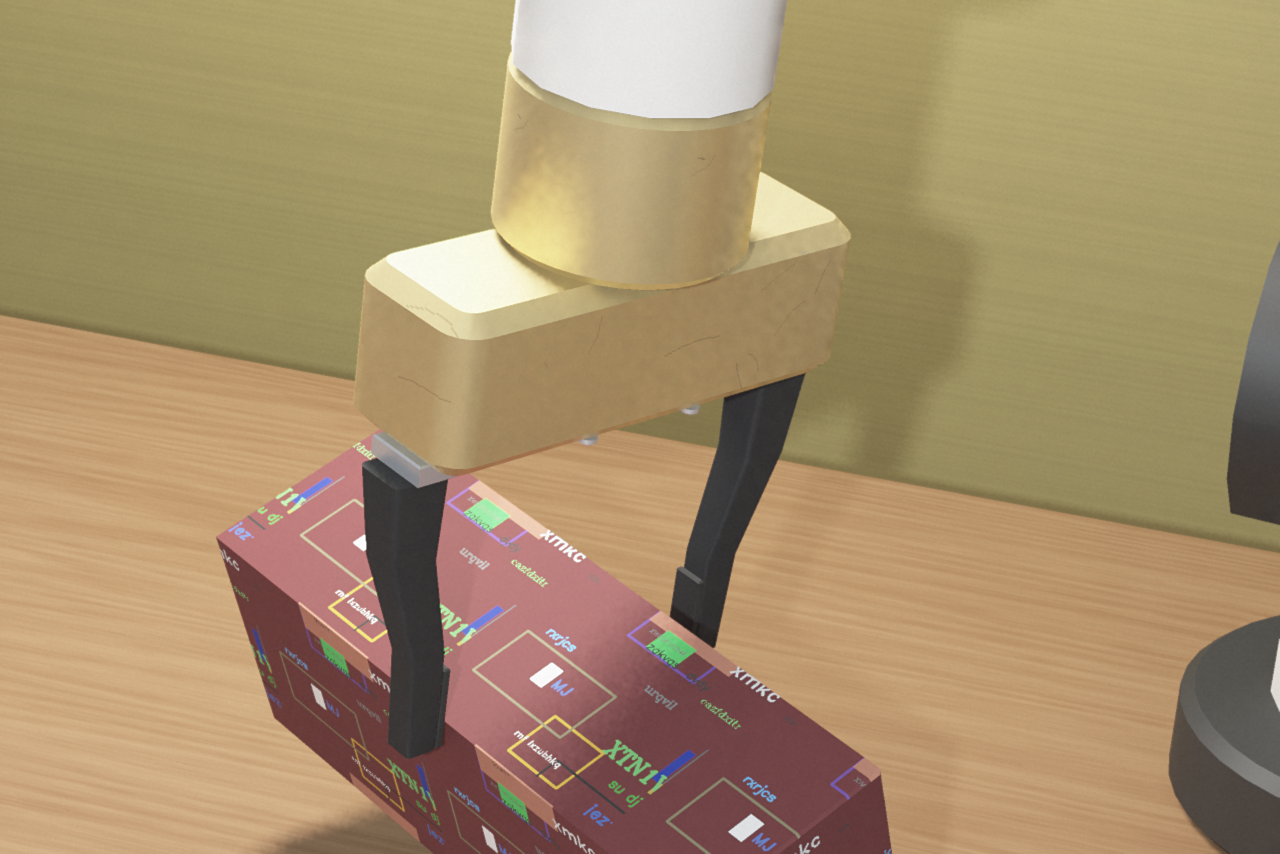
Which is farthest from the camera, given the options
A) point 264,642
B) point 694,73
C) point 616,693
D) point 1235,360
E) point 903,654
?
point 1235,360

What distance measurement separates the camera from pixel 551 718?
81.1 cm

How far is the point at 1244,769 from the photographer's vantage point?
950 mm

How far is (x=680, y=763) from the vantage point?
2.603 ft

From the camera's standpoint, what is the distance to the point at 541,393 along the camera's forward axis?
2.488 ft

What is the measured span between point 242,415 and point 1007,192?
331mm

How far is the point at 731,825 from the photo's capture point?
2.545 feet

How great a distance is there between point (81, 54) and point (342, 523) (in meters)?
0.580

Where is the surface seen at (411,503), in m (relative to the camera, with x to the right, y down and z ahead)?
(-0.055, 0.019, 0.767)

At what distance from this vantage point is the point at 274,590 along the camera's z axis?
86.7 centimetres

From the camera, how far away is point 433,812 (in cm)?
86.3

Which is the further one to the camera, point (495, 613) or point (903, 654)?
point (903, 654)

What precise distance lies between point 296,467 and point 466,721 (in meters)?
0.364

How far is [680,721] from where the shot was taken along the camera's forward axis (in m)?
0.804

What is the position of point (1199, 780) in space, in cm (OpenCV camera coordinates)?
(17.1, 10.8, 96.9)

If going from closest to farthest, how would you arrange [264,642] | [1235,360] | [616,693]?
1. [616,693]
2. [264,642]
3. [1235,360]

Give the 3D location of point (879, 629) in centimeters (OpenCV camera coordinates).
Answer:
(8.2, 6.9, 108.1)

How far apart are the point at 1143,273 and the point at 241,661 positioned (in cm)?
44.9

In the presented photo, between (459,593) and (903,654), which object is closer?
(459,593)

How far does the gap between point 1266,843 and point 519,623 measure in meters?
0.255

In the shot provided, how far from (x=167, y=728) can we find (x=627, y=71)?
1.145 feet

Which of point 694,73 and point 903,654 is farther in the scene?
point 903,654

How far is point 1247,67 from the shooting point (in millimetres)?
1251
